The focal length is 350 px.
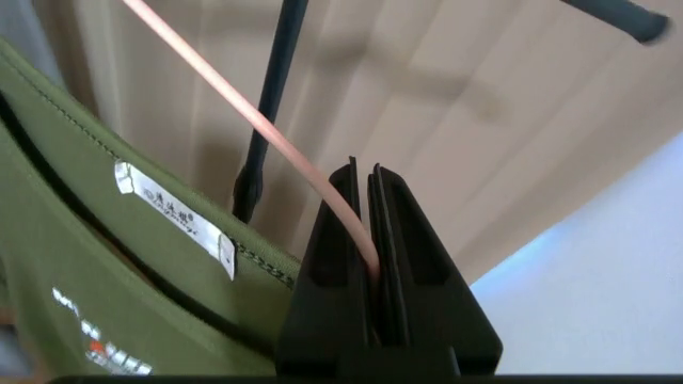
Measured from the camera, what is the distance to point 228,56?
1.666 feet

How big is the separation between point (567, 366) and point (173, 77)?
1044 millimetres

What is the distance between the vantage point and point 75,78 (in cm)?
53.2

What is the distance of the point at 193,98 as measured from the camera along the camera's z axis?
22.96 inches

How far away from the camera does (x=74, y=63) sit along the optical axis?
0.516m

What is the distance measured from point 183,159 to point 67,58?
25.6 cm

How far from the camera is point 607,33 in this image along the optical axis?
0.524m

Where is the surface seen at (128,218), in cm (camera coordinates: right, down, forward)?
(-10.3, 1.2, 16.9)

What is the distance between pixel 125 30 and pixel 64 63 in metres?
0.122

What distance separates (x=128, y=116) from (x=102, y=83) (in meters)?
0.073

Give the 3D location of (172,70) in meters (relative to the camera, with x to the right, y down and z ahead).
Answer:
(-0.260, -0.192, 0.538)

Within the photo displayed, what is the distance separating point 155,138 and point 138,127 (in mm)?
35

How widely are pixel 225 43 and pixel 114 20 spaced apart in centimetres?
14.9

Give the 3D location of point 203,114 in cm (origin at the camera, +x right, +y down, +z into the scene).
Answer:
(-24.0, -13.9, 61.2)

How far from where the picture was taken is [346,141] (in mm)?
663

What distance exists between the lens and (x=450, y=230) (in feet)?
3.138

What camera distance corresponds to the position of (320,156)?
689mm

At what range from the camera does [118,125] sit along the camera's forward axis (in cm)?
62.5
